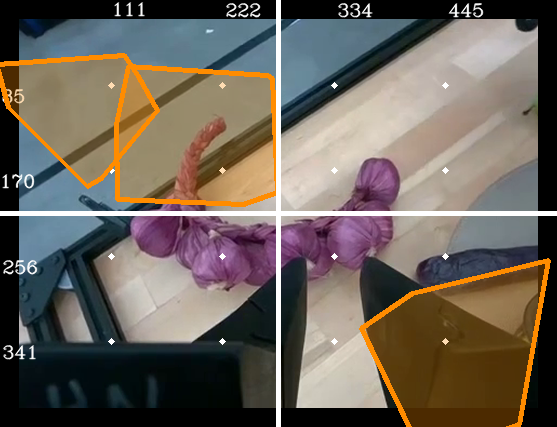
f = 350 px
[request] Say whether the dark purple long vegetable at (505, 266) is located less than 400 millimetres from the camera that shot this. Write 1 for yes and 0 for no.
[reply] 1
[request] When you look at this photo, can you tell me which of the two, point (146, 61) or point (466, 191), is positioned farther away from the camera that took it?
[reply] point (146, 61)
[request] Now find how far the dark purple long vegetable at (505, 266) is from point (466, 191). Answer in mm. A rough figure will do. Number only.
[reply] 99
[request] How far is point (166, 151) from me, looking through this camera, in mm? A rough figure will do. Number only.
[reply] 1722
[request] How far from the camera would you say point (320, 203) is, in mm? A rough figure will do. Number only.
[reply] 391
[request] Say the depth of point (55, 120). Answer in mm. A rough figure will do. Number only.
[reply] 2017
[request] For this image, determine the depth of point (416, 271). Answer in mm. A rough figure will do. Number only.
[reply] 335
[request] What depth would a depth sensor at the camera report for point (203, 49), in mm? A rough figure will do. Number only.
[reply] 2023
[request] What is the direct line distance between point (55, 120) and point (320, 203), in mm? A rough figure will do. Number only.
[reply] 2140
